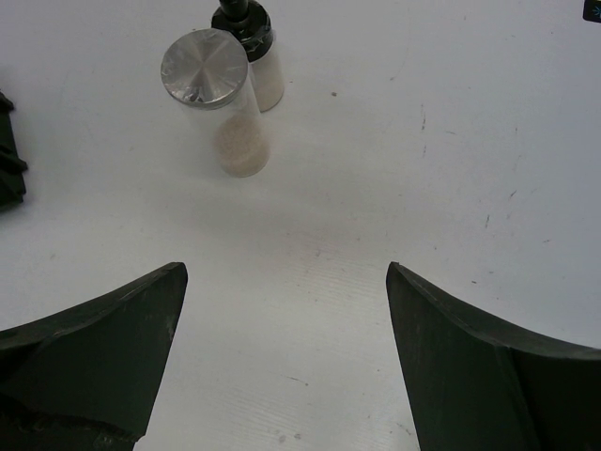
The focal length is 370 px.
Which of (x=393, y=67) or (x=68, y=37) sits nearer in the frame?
(x=393, y=67)

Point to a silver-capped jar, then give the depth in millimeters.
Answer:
(205, 70), 283 millimeters

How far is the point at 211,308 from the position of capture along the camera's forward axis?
389 mm

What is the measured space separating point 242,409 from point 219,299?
11.2cm

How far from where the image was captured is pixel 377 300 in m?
0.383

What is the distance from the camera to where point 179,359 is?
37.8 cm

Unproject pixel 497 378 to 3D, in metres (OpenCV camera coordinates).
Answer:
(0.036, 0.027, 0.068)

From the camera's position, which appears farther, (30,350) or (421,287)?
(421,287)

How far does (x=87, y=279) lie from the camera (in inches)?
15.89

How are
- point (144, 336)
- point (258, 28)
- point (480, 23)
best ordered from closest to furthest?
point (144, 336)
point (258, 28)
point (480, 23)

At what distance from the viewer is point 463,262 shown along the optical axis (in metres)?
0.388

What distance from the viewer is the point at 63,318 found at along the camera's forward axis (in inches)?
3.49

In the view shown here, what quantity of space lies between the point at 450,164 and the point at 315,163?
0.154 meters

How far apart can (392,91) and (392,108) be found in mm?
23

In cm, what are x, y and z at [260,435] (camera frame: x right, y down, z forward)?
(-3.9, 19.9, 35.6)

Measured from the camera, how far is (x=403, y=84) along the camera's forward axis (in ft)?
1.459

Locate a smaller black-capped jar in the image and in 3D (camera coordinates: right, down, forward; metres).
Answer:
(265, 79), at (-0.038, -0.163, 0.393)

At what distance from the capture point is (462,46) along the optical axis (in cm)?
45.4

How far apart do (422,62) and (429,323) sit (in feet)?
1.430
